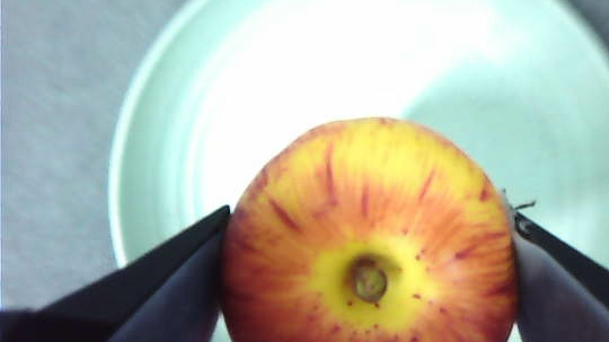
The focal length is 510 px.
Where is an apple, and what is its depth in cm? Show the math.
Position in the image: (371, 252)
Endpoints: (223, 256), (512, 256)
Size in pixels = 512 - 223 = 289 px
Physical size ≈ 6.1 cm
Distance from the camera = focal length × physical size / size in pixels = 510 × 6.1 / 289 = 10.8 cm
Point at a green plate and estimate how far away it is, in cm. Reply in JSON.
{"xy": [384, 44], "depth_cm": 21.2}
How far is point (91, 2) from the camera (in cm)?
23.7
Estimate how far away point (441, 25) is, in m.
0.208
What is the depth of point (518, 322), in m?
0.117
